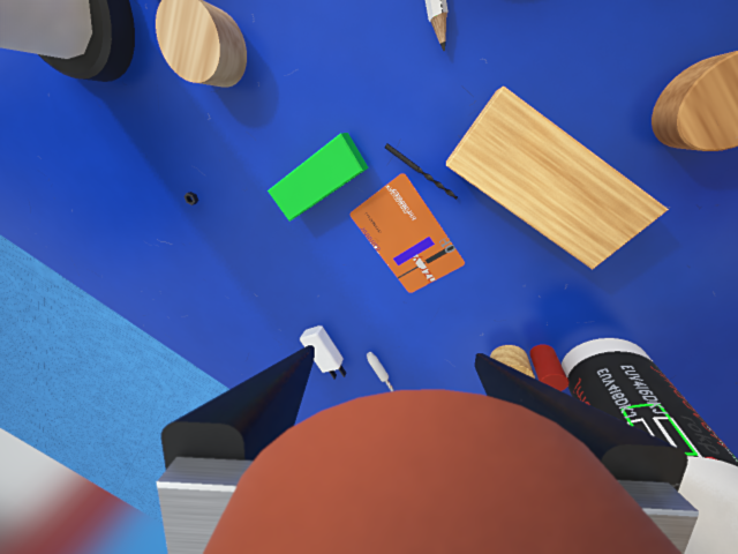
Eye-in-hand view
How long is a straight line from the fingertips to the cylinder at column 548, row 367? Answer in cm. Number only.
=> 17.1
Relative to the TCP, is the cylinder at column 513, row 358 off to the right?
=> yep
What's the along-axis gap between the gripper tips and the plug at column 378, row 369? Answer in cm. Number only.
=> 15.7
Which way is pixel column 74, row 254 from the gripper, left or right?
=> left
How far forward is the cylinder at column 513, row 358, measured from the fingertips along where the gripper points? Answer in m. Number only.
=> 0.113
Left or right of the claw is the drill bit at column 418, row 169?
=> right
